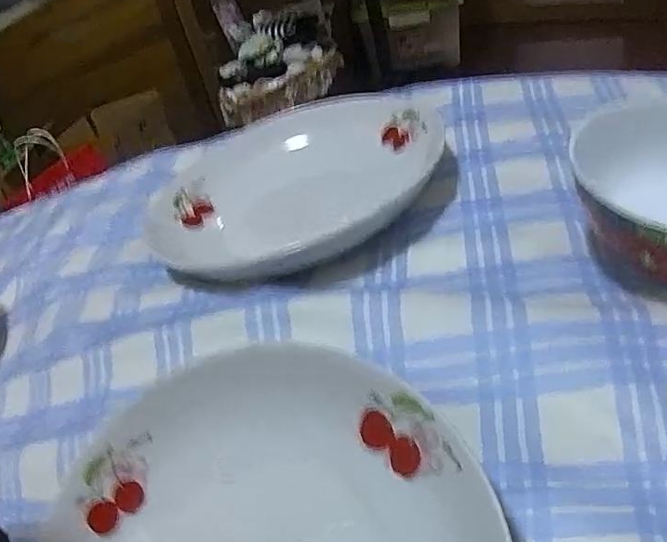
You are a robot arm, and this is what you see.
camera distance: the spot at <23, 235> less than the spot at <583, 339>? no
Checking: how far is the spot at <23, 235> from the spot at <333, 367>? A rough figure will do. 43 cm
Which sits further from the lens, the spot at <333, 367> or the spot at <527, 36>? the spot at <527, 36>
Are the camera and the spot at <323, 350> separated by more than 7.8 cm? yes
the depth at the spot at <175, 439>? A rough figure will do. 21 cm
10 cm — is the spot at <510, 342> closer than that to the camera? no
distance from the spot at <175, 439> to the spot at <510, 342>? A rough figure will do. 14 cm
